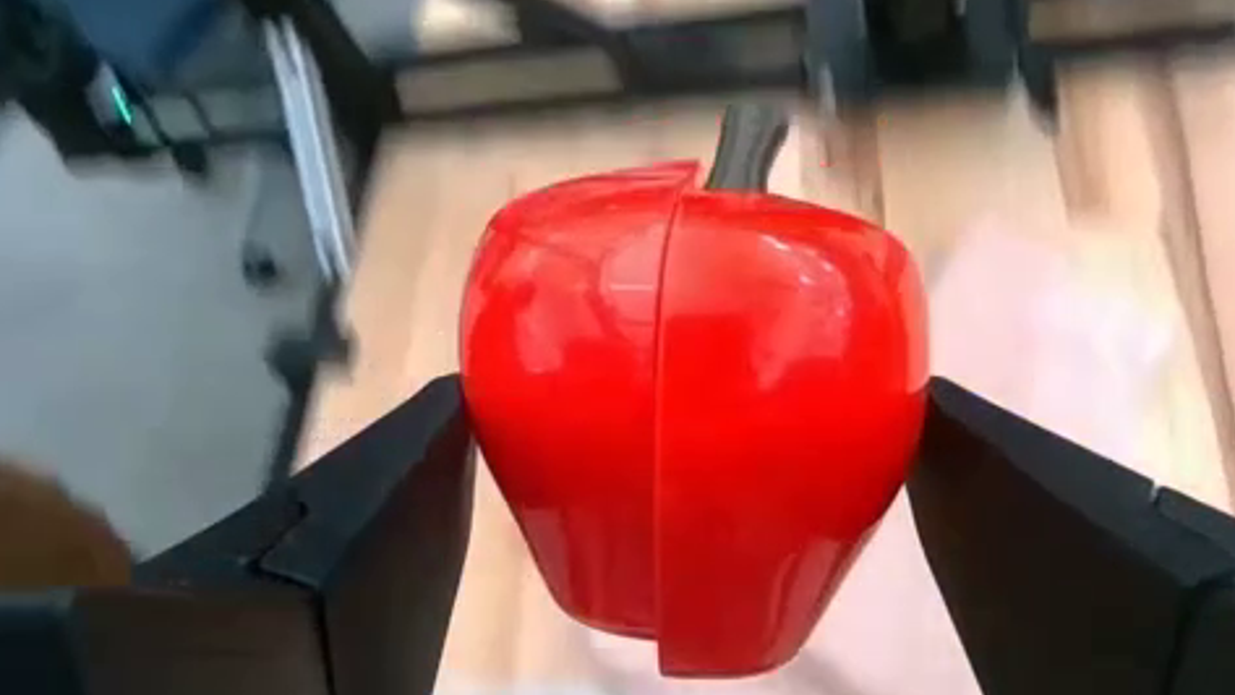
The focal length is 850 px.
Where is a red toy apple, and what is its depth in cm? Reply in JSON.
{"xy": [693, 338], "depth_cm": 8.1}
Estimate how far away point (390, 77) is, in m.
0.56
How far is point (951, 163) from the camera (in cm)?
48.5
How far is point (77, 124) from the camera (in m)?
0.60
